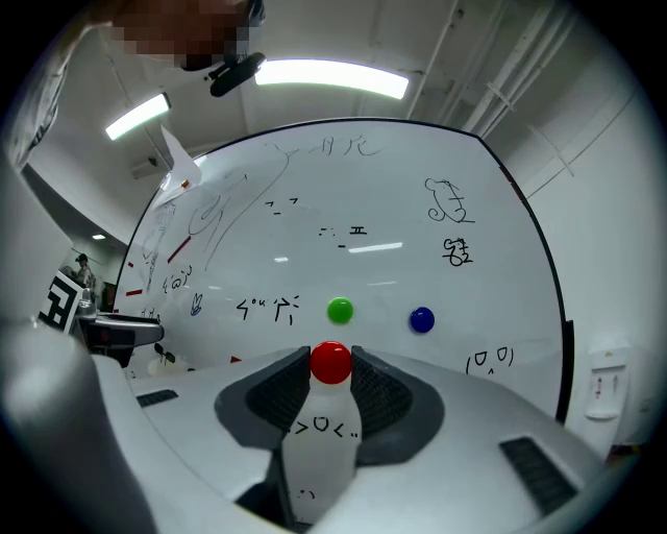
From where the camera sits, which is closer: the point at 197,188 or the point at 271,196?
the point at 271,196

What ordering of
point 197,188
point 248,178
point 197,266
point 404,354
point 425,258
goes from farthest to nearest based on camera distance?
point 197,188 > point 248,178 > point 197,266 > point 425,258 > point 404,354

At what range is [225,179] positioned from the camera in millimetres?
306

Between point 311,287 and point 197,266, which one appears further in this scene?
point 197,266

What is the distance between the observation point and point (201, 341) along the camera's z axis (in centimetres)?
18.3

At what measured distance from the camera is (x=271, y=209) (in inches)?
9.79

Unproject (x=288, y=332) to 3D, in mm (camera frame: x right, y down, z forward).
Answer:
(-54, 77, 178)

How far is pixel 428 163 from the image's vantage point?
0.253 m

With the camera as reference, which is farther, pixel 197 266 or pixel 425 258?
pixel 197 266

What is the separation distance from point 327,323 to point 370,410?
0.109m

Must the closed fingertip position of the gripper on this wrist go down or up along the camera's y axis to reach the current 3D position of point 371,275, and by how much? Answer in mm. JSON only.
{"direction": "up", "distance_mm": 43}

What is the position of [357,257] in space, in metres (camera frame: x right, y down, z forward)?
(0.032, -0.014, 0.201)

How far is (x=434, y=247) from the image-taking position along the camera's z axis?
0.634 feet

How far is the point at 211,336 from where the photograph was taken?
0.605ft

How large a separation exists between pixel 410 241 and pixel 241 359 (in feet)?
0.897

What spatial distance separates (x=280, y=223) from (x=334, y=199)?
9.2 cm

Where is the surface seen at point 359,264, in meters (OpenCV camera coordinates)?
(0.033, -0.004, 0.198)

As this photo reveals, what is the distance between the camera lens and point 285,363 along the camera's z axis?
8.1cm

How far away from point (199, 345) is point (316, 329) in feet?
0.615

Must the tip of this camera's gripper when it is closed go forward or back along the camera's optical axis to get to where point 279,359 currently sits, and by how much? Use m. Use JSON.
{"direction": "back", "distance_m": 0.021}

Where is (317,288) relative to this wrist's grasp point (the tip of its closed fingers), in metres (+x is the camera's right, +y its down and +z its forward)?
(-0.013, -0.028, 0.086)

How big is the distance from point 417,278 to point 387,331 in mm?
74

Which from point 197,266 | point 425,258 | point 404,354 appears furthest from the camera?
point 197,266

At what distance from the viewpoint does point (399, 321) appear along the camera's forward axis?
0.168m

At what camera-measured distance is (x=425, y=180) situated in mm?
236

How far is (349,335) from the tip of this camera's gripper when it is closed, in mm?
72

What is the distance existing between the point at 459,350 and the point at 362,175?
300mm
